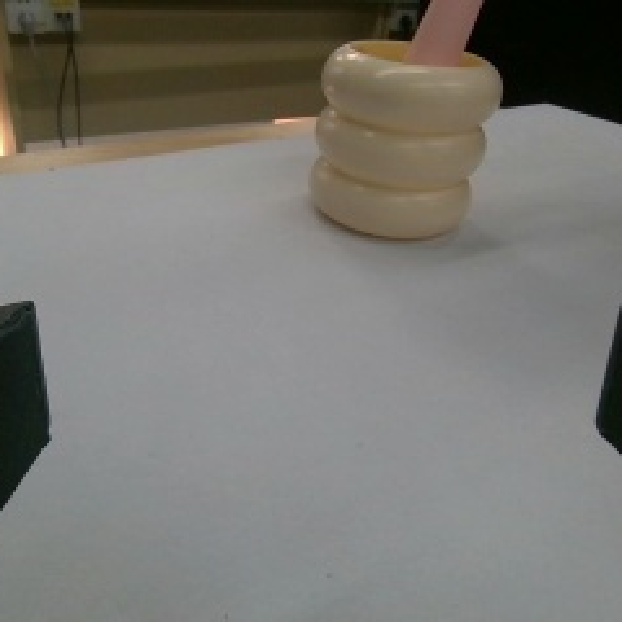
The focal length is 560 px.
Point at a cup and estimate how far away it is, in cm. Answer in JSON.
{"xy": [400, 141], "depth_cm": 30.7}
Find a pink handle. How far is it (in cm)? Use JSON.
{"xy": [439, 45], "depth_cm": 31.5}
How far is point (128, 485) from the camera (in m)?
0.18
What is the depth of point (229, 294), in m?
0.28
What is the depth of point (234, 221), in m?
0.35
